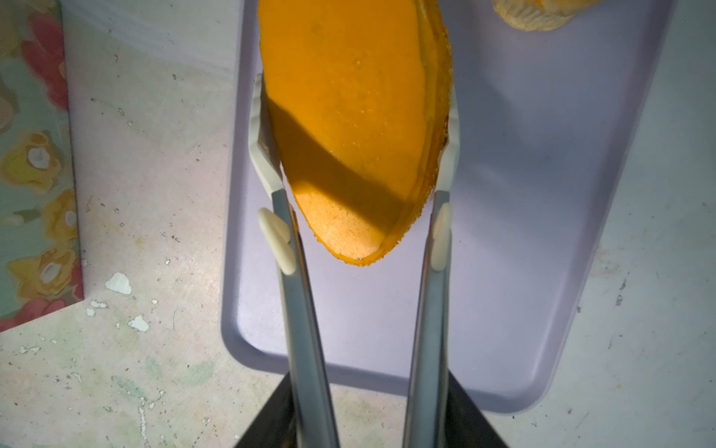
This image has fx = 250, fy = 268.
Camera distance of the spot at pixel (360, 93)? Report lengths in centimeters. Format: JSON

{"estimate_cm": 9.9}

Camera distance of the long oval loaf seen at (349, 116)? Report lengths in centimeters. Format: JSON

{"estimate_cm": 10.1}

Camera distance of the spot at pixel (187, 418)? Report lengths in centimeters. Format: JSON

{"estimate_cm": 23.0}

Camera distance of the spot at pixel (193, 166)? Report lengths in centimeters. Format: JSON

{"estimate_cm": 19.1}

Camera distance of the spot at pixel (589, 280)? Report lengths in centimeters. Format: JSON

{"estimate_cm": 20.3}

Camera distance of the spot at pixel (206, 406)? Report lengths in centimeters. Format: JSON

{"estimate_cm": 22.7}

